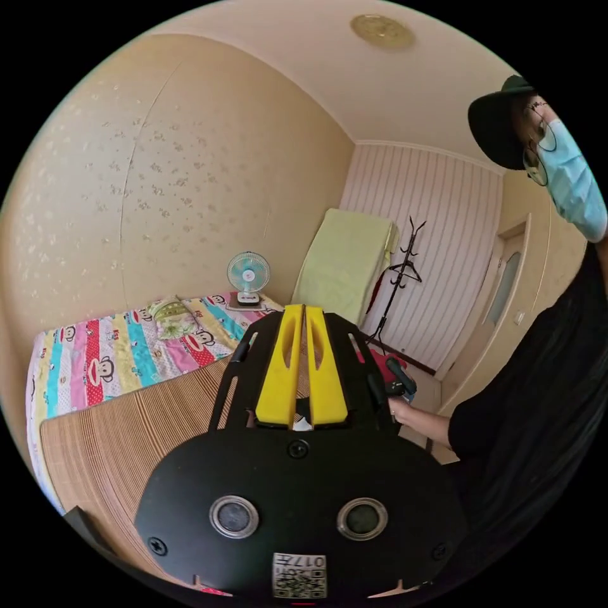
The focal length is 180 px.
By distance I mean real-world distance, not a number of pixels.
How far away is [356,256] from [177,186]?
71.28 inches

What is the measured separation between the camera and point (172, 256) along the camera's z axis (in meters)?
1.048

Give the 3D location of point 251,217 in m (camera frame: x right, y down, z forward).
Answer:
(-0.481, -0.828, 1.420)

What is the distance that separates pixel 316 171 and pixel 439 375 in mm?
3090

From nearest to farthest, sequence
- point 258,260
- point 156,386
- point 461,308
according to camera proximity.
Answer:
1. point 156,386
2. point 258,260
3. point 461,308

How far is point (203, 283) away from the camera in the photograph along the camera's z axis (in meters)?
1.349

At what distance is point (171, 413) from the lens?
1.705ft

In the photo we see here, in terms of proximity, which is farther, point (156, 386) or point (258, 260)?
point (258, 260)

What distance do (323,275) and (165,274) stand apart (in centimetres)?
167.2

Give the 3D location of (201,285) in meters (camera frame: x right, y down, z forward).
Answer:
(-0.875, -0.209, 1.346)

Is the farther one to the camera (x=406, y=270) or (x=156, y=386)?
(x=406, y=270)

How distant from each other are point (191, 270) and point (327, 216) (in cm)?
170.9

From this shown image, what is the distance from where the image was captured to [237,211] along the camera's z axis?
4.246ft

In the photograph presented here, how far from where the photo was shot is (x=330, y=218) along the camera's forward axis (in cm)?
206.9

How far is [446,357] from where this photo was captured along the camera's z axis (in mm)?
1932

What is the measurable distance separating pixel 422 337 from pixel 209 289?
249.9 cm

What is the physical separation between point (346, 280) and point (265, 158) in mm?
1517

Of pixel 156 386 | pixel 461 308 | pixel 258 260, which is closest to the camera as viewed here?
pixel 156 386

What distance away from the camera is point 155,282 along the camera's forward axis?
3.329 feet

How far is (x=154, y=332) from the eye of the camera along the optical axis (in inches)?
34.00

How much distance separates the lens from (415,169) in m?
1.538

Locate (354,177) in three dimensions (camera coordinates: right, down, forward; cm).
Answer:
(66.7, -183.6, 199.8)
